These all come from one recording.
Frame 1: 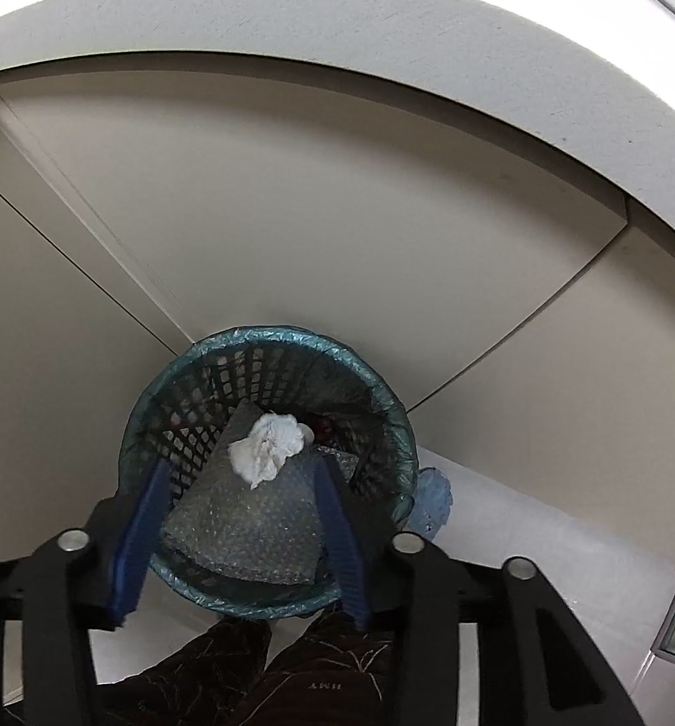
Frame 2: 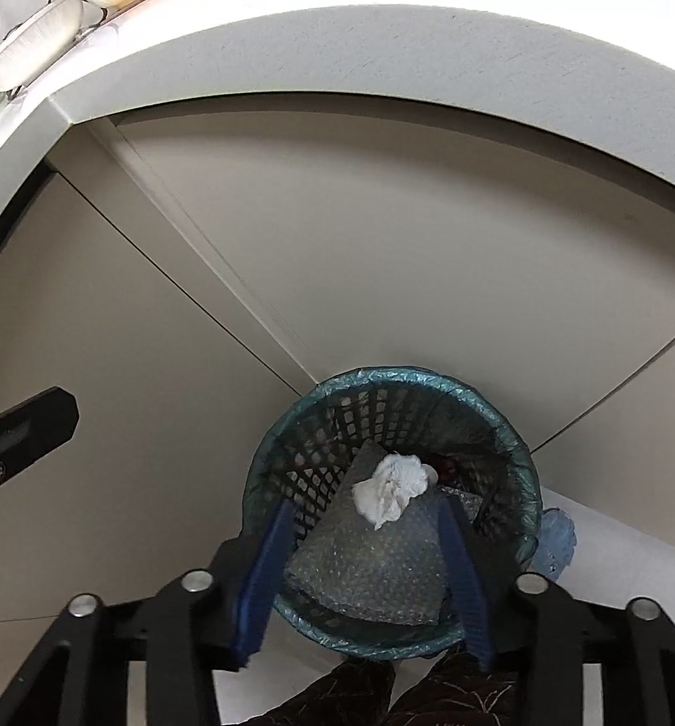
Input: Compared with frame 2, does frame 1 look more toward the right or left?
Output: right
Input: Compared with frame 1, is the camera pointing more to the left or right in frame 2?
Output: left
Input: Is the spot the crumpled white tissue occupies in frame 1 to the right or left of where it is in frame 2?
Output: left
